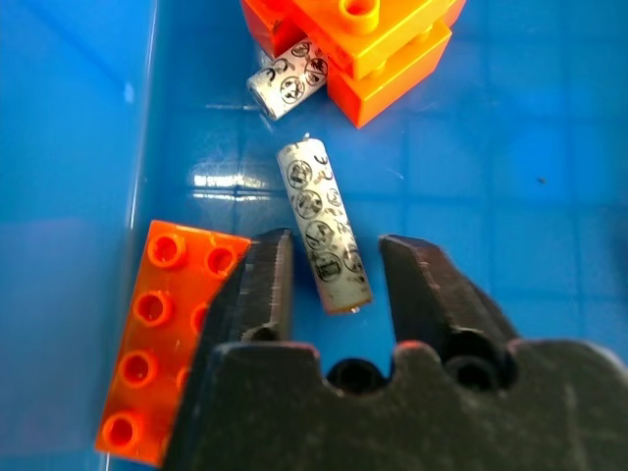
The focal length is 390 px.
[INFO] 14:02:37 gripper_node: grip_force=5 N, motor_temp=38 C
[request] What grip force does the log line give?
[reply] 5 N
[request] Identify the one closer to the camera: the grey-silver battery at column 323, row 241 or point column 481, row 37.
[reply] The grey-silver battery at column 323, row 241.
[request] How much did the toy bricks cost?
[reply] Can't tell from the photo.
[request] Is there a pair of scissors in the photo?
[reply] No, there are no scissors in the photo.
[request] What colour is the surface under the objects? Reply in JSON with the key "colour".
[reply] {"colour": "blue"}
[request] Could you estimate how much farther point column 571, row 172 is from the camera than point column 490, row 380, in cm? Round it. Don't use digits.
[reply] Six centimetres.
